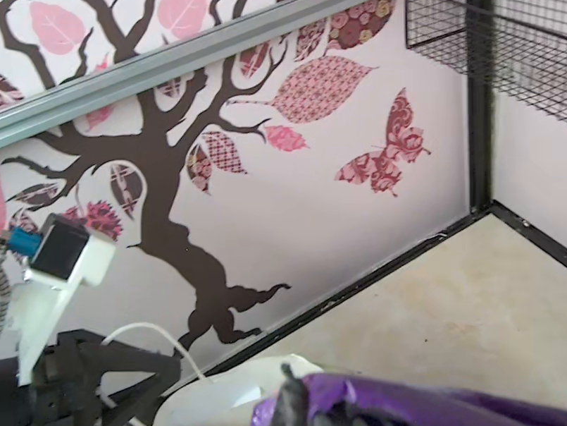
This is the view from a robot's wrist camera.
Q: Between pixel [149, 226] and pixel [44, 7], which is further from where the shot was taken? Format: JSON
A: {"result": "pixel [149, 226]"}
Q: When you look at this picture and think about how far things are from the camera, which would you say is nearer, pixel [122, 123] or pixel [213, 183]? Format: JSON
A: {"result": "pixel [122, 123]"}
Q: which one closer to camera, pixel [310, 126] or pixel [12, 425]? Format: JSON
A: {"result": "pixel [12, 425]"}
Q: What distance separates pixel [103, 182] from the camera (centimetres)? Format: JSON
A: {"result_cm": 61.0}
Q: What is the direct line distance between pixel [213, 183] and pixel [44, 7] (centimetres)? Format: JSON
A: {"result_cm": 29.1}
